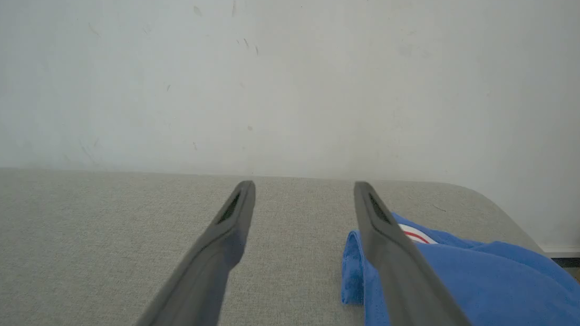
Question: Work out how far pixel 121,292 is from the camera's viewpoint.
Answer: About 25.1 cm

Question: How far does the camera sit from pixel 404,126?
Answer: About 51.7 cm

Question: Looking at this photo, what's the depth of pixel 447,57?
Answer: About 44.4 cm

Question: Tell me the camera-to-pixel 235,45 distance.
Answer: About 46.7 cm

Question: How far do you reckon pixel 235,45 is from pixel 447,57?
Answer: About 38.4 cm

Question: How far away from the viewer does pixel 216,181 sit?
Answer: About 44.0 cm

